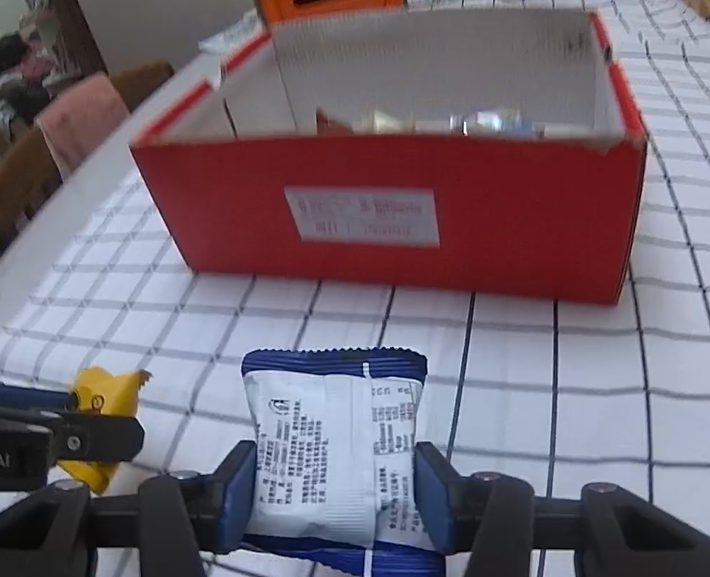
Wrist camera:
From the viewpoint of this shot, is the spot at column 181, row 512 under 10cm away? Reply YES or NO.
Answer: YES.
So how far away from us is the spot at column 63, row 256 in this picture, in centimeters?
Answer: ~43.4cm.
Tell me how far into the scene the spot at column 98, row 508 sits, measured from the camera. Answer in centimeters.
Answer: ~8.2cm.
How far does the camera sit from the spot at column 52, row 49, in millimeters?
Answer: ~2757mm.
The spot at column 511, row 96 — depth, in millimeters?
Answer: ~411mm.
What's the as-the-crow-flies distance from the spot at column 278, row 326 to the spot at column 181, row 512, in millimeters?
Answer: ~238mm.
